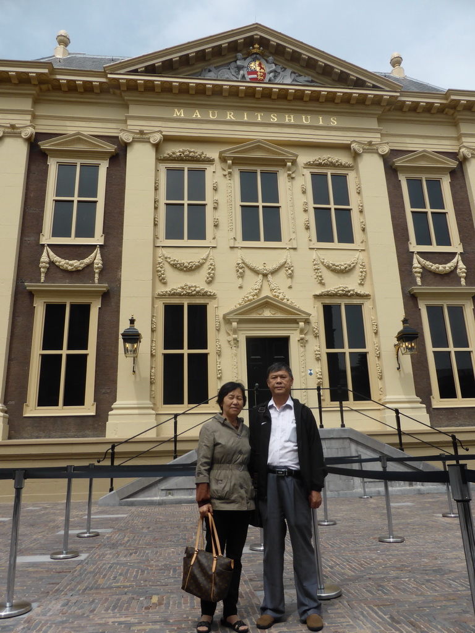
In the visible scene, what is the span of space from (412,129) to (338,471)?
47.3 ft

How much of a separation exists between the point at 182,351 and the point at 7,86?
31.5 feet

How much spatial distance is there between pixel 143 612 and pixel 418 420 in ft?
34.6

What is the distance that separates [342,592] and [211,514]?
1636 millimetres

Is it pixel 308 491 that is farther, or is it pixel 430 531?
pixel 430 531

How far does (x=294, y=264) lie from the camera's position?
45.3 feet

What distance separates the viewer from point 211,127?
14.6 meters

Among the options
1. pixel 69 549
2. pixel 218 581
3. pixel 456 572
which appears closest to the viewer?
pixel 218 581

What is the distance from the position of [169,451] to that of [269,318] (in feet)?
14.9

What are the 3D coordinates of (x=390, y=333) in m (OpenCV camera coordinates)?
(4.45, 0.49, 13.44)

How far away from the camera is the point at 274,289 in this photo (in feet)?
44.2

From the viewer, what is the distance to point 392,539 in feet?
19.6

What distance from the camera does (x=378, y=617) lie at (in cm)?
351

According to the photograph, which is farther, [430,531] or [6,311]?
[6,311]

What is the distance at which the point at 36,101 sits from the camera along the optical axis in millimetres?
14172

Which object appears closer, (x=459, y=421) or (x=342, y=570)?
(x=342, y=570)

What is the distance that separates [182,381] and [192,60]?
10.1 meters

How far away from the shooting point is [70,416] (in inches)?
476

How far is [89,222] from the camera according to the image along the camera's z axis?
13672 mm

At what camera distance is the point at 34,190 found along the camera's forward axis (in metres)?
13.6

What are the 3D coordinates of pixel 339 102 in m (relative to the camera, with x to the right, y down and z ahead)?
(3.32, -6.99, 15.09)

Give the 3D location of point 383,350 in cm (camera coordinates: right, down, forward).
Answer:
(420, 97, 1328)

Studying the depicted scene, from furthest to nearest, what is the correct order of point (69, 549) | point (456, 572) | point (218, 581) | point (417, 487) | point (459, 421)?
point (459, 421) → point (417, 487) → point (69, 549) → point (456, 572) → point (218, 581)
